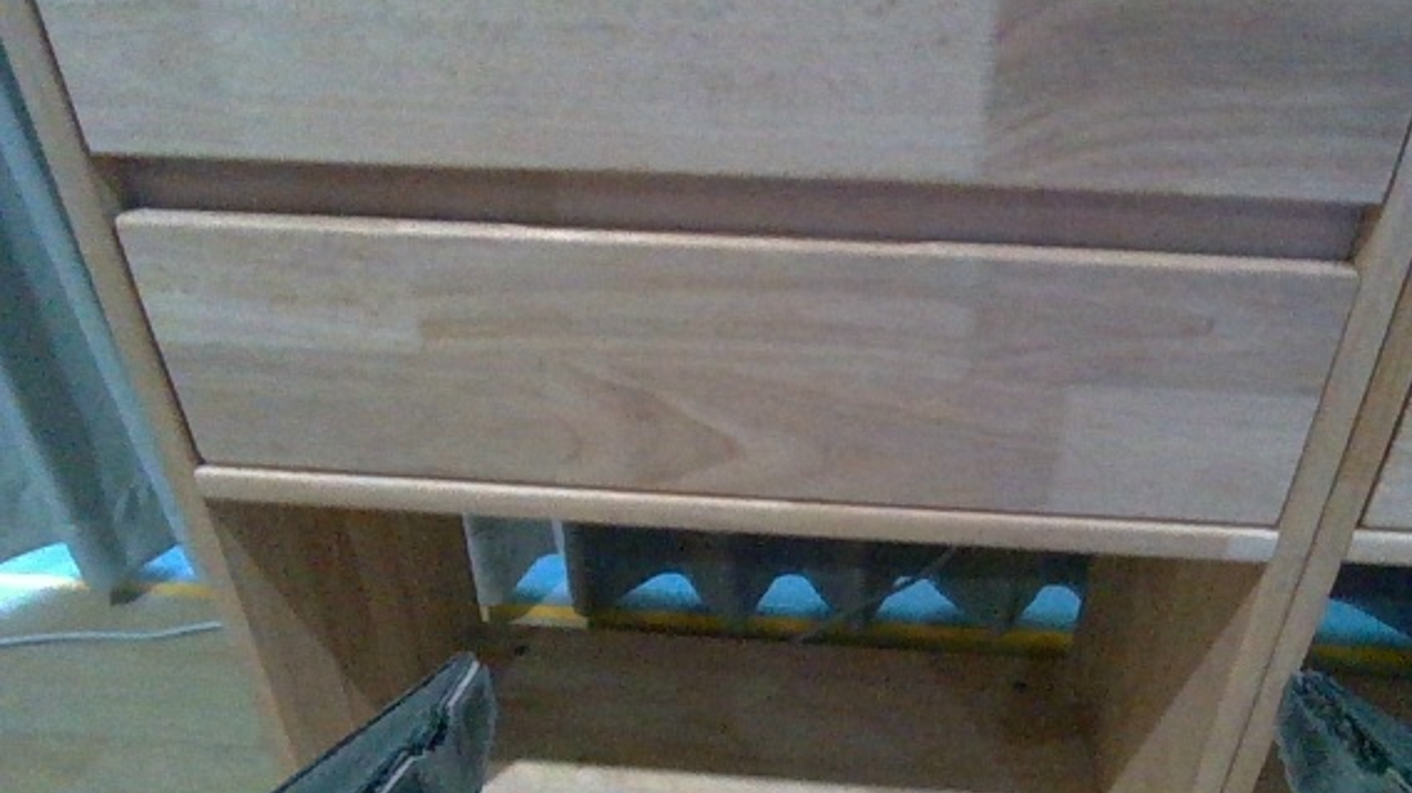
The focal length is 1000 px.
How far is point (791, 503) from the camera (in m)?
0.456
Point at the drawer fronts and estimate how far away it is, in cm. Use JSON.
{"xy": [744, 366], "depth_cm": 42.1}
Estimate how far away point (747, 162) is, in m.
0.373
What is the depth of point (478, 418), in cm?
44.6
